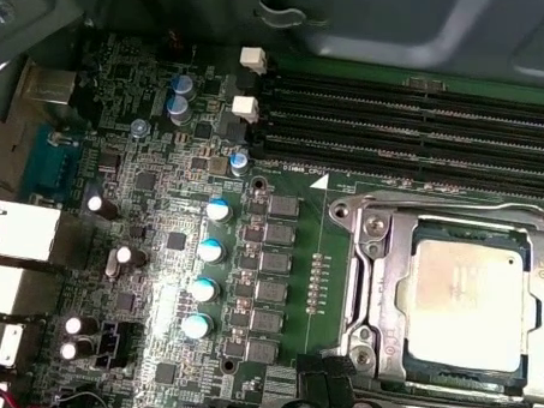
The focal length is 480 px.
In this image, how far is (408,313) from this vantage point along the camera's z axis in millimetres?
162

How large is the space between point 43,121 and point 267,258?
0.321 ft

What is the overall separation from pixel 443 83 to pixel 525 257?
7.5cm

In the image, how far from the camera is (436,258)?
16.5cm

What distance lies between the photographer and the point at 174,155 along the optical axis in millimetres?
186

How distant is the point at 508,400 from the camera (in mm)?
157

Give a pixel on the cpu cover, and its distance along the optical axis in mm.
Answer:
(452, 220), 170 mm

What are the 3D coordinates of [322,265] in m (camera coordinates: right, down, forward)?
(0.019, 0.023, 0.174)

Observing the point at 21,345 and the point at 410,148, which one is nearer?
the point at 21,345

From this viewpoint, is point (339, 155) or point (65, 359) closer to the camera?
point (65, 359)

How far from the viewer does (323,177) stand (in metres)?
0.181

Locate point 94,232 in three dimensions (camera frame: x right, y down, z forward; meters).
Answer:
(-0.066, 0.010, 0.180)

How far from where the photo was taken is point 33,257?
0.488ft

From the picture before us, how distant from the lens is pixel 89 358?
0.554ft

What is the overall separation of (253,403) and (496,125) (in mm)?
137

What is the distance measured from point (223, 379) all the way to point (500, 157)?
131mm

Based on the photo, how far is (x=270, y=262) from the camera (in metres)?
0.168

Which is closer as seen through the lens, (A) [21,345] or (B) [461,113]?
(A) [21,345]
